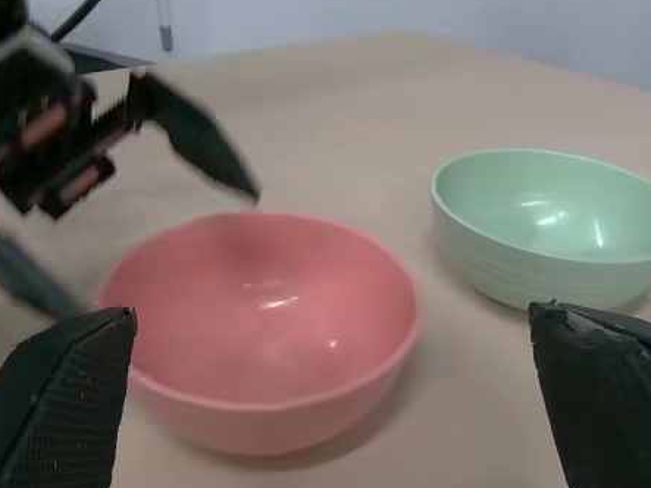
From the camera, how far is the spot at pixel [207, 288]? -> 282 mm
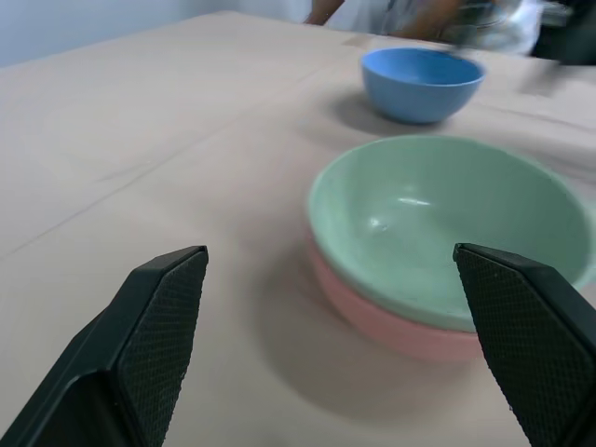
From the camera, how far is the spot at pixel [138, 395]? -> 61 mm
